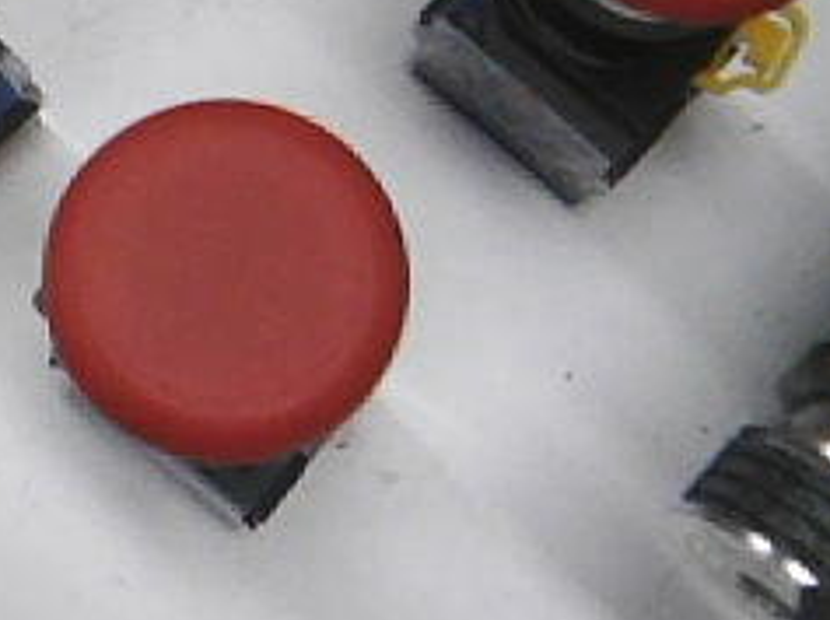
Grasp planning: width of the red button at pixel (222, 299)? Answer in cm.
4
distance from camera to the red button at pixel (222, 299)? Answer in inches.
7
